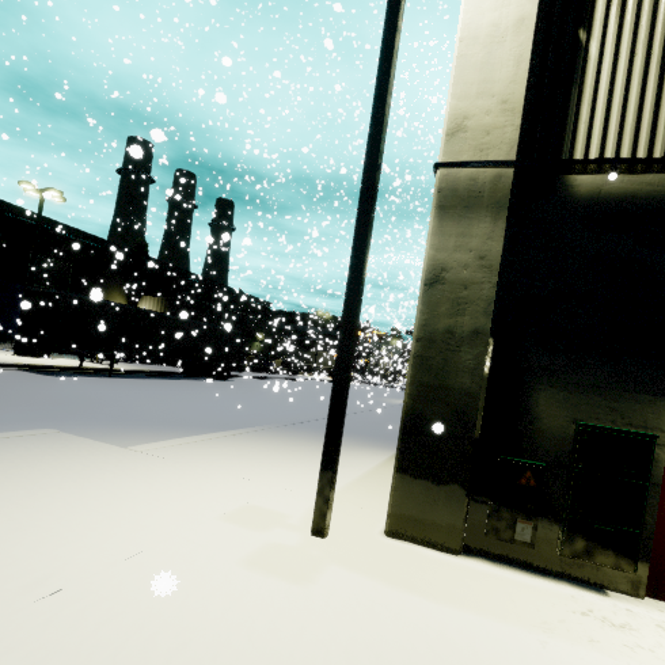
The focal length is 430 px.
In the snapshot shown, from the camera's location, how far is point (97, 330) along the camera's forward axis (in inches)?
891

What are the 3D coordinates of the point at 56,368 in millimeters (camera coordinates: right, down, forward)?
(-14520, 2002, 23243)

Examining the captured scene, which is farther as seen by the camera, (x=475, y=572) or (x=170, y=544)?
(x=475, y=572)

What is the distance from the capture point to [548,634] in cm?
360

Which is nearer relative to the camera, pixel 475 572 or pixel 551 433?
pixel 475 572

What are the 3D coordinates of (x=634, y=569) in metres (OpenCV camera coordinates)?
(3.32, 2.61, 4.46)

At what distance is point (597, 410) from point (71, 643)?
5.48m

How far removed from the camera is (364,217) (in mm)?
5414

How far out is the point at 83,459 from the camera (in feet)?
23.4

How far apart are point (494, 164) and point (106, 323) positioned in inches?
883

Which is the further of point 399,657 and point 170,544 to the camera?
point 170,544

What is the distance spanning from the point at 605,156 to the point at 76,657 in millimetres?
6996

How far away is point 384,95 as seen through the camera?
5.52 meters

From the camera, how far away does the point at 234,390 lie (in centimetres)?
2664

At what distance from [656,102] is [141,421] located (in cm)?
1294

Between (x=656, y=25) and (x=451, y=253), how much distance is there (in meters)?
3.46

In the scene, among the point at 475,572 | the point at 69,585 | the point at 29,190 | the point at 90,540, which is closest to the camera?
the point at 69,585

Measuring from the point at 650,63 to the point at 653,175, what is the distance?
1.35 meters

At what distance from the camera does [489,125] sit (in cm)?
565

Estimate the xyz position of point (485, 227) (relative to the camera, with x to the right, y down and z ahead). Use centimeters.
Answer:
(191, -129, 550)

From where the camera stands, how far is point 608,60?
545 cm

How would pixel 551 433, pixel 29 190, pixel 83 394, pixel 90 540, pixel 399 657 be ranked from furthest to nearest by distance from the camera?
pixel 29 190 → pixel 83 394 → pixel 551 433 → pixel 90 540 → pixel 399 657

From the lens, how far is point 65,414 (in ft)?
39.4
